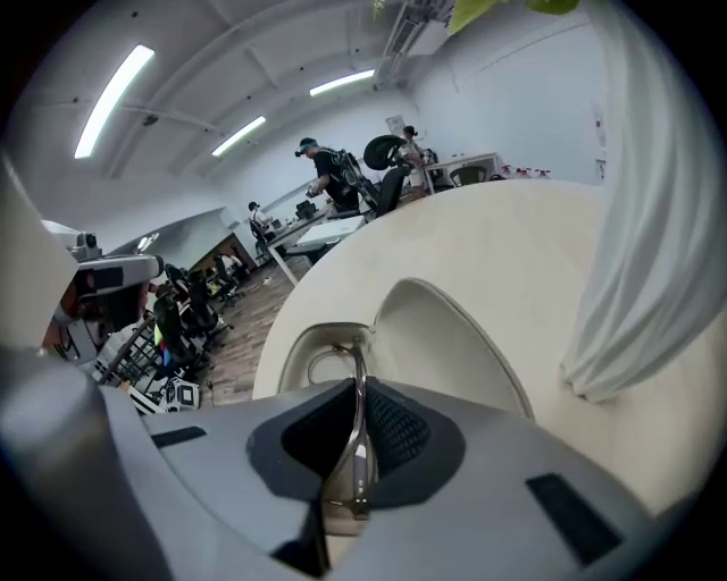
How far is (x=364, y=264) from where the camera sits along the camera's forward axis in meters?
0.360

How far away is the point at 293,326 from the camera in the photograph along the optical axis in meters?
0.283

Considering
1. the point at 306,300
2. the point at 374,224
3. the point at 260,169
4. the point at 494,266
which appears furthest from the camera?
the point at 260,169

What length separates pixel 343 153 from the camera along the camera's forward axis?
4.686ft

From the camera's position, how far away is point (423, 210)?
1.658ft

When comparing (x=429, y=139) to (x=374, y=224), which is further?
(x=429, y=139)

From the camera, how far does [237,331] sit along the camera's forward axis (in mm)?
1908

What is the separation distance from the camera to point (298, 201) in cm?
370.4

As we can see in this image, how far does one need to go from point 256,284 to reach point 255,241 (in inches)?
59.02

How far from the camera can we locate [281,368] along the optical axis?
212 mm

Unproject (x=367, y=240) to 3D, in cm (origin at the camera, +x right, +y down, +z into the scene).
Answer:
(0.9, -14.9, 47.7)

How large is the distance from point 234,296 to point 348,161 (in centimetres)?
325.0

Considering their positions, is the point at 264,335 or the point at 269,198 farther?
the point at 269,198

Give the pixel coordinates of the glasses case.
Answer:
(454,335)

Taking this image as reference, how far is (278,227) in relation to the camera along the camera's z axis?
373.7 cm

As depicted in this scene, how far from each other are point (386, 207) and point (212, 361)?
245.2cm

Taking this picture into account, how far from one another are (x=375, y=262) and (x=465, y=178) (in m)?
2.418

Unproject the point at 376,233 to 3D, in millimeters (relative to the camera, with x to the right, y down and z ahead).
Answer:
(37, -176, 493)
